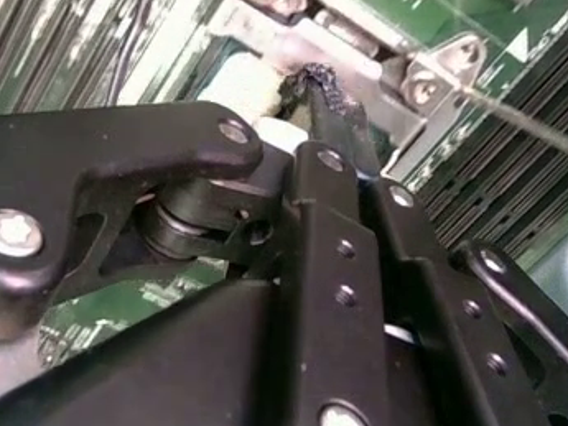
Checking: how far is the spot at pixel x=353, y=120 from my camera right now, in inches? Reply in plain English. The spot at pixel x=353, y=120 lies at roughly 6.0 inches from the camera.
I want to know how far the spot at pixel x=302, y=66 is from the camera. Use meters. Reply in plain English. The distance from the camera to the spot at pixel x=302, y=66 is 0.155 meters.
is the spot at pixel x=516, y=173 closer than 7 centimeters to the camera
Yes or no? No.
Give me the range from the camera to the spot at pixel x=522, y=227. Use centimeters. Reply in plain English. The estimated depth of the spot at pixel x=522, y=227 from the camera is 18.8 centimeters.
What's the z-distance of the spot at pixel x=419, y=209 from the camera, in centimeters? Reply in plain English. The camera is separated from the spot at pixel x=419, y=209 by 13.3 centimeters.
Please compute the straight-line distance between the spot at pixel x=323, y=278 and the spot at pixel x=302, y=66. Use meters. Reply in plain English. The actual distance between the spot at pixel x=323, y=278 and the spot at pixel x=302, y=66 is close to 0.080 meters.
